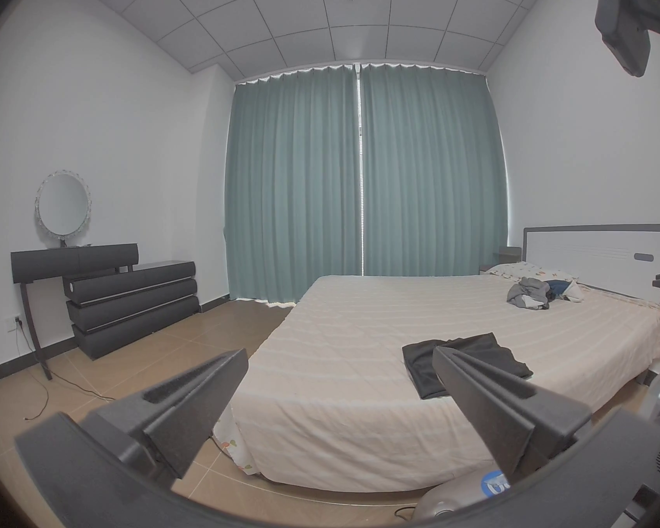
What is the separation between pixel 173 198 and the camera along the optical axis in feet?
5.947

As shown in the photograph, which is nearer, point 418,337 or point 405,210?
point 418,337

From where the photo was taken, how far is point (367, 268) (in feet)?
6.845

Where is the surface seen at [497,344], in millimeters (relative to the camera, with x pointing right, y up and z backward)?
(502, -249, -474)

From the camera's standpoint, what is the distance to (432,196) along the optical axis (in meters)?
1.876

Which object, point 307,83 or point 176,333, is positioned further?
point 307,83

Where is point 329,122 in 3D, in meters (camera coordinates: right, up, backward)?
(-0.016, 1.565, -1.931)

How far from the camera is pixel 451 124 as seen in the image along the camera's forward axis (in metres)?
1.723

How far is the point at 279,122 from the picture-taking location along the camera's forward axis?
6.617 ft

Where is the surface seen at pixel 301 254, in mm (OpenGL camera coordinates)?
(-307, 98, -2193)

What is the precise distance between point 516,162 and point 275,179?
2.668m

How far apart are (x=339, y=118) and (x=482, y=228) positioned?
6.561 feet

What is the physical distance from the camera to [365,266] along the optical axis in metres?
2.086

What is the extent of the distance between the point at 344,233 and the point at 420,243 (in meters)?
0.805

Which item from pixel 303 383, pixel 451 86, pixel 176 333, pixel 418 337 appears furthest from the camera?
pixel 451 86

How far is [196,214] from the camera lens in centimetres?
183.1

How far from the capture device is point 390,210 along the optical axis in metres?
1.970

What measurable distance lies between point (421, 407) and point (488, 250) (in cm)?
224.1

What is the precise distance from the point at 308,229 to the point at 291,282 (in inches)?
24.63

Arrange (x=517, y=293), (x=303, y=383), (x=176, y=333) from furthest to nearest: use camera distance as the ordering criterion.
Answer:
(x=176, y=333) > (x=517, y=293) > (x=303, y=383)

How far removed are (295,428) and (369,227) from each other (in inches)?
74.00

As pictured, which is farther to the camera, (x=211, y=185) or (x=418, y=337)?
(x=211, y=185)

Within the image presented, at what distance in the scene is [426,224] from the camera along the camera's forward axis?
1930mm
